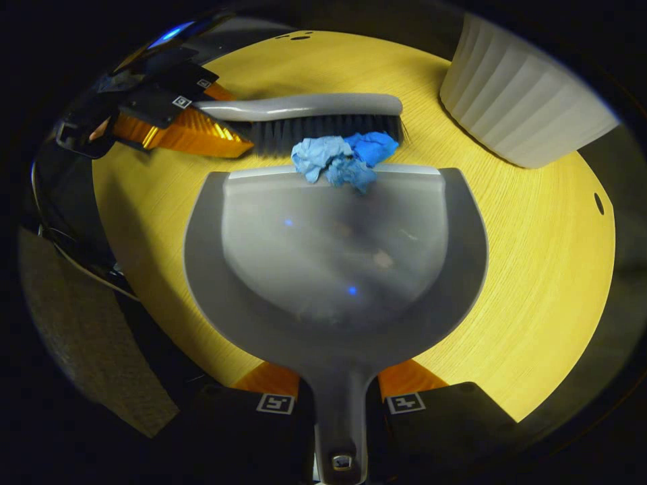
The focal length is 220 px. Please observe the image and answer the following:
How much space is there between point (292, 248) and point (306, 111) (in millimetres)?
135

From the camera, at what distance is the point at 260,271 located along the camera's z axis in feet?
0.559

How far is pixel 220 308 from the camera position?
0.126 m

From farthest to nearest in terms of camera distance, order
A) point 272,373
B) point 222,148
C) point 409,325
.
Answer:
point 222,148
point 409,325
point 272,373

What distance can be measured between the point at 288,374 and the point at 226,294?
0.080 metres

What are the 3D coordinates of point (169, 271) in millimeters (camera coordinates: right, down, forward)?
(-185, 38, 208)

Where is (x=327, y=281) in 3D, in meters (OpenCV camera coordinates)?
(0.003, 0.035, 0.169)

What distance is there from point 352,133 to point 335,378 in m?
0.217

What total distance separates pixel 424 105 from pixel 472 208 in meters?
0.231

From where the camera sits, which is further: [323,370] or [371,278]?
[371,278]

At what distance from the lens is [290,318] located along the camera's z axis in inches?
6.15

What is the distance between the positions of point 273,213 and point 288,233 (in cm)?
2.4

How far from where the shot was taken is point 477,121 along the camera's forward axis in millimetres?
185

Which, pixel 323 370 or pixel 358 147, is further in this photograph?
pixel 358 147

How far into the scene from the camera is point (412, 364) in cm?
9.3

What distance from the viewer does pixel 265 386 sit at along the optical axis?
0.079 m

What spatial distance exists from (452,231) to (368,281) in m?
0.086

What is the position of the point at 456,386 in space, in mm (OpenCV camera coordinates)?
(57, 72, 60)

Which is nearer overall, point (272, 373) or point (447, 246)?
point (272, 373)

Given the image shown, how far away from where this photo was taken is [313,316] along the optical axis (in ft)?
0.522

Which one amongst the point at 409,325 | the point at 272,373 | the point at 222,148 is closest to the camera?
the point at 272,373

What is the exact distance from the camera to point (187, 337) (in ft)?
0.625

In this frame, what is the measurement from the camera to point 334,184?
177 millimetres
